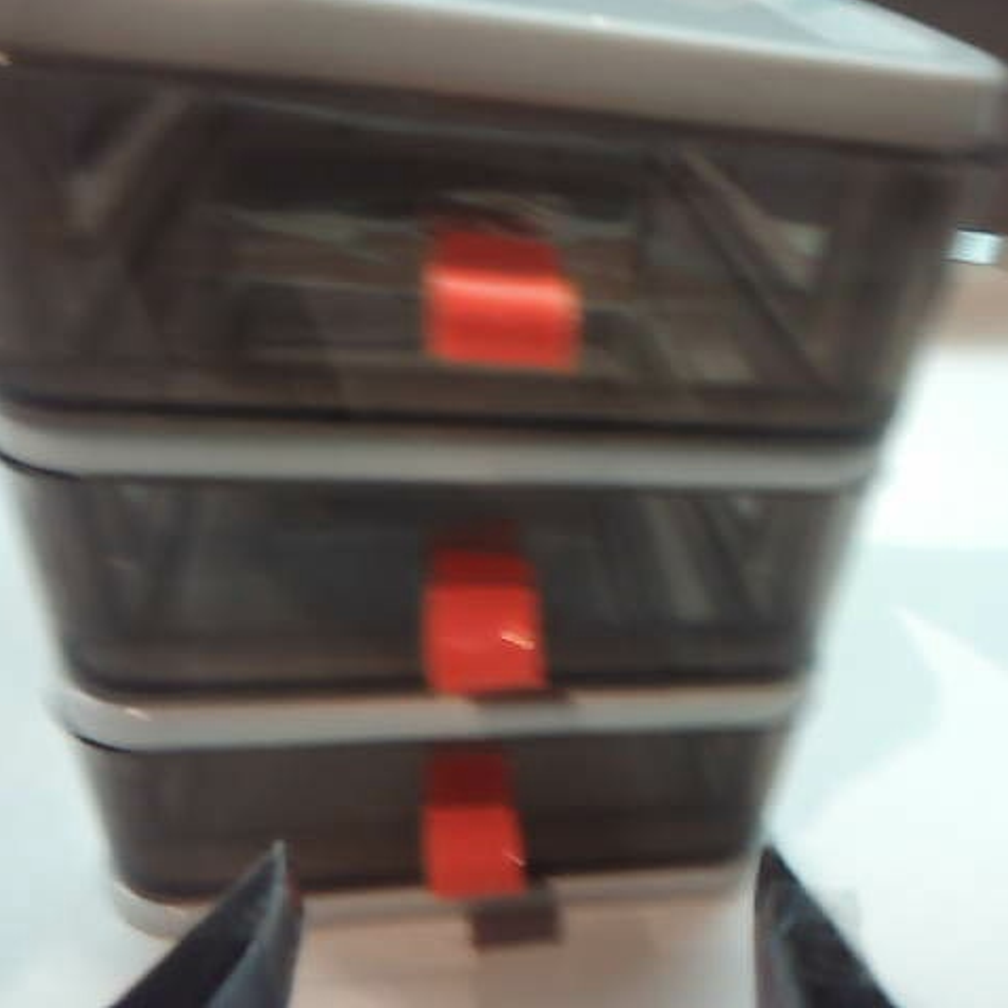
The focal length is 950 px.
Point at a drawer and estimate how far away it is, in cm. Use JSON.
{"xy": [437, 576], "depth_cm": 14.0}
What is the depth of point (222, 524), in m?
0.137
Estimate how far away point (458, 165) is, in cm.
11.2
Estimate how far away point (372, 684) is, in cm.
15.4
